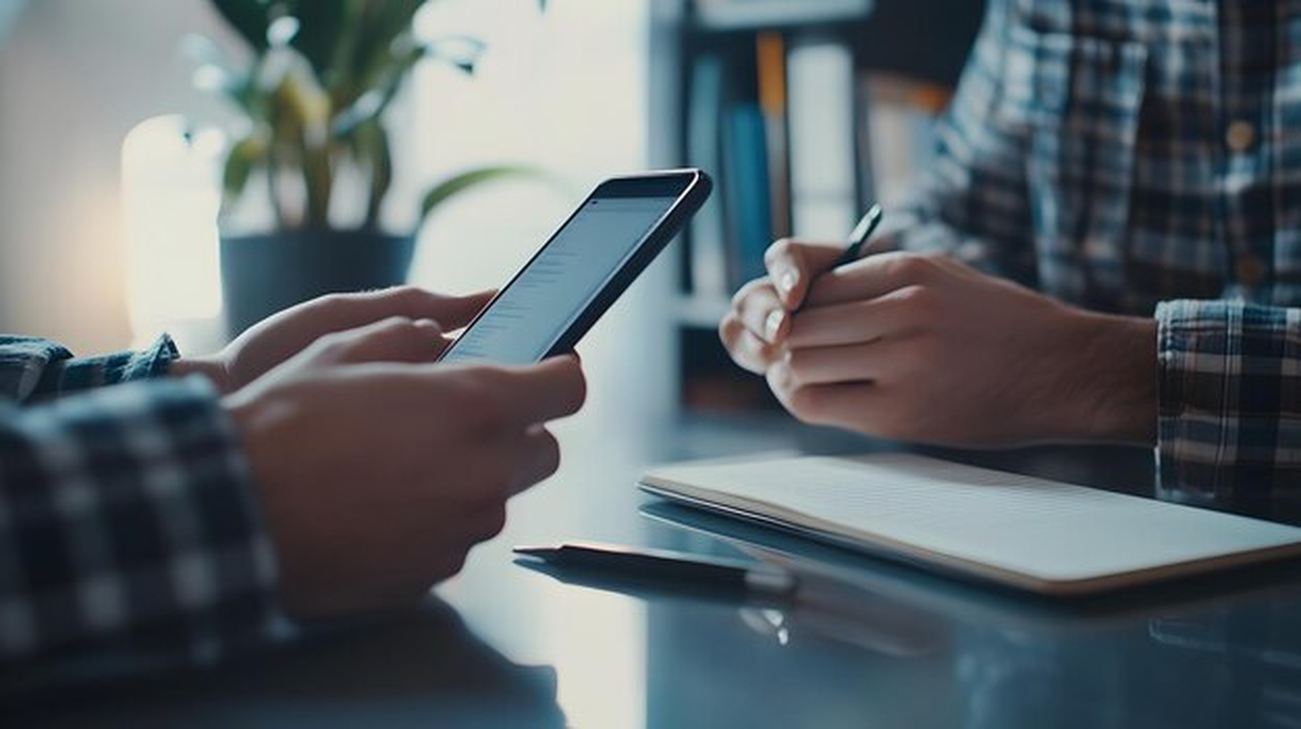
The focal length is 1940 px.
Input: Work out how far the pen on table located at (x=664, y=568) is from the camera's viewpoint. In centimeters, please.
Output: 77.0 cm
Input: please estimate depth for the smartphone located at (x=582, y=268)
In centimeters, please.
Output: 82.9 cm
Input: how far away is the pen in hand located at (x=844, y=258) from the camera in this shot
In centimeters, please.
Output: 100.4 cm
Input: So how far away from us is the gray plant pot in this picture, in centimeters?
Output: 126.7 cm
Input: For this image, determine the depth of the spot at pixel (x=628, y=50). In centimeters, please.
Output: 160.2 cm
